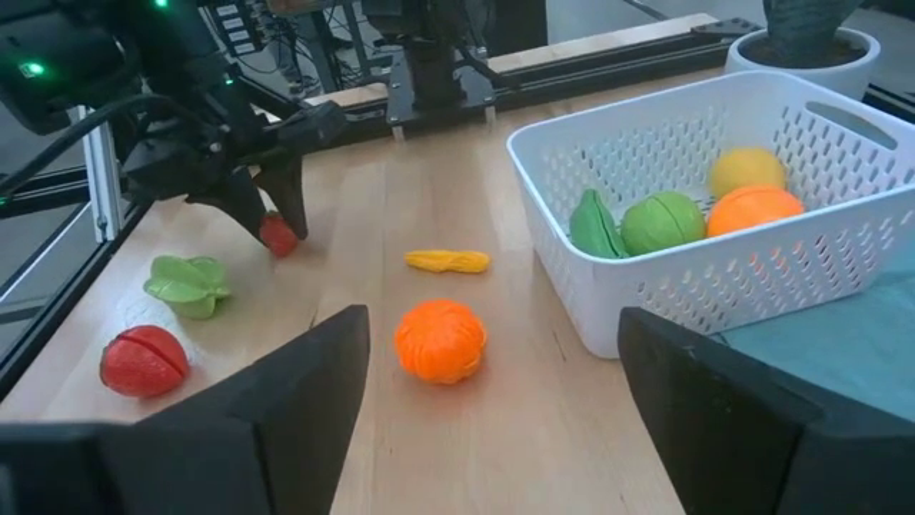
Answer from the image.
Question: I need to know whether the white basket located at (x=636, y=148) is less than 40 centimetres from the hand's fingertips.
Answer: Yes

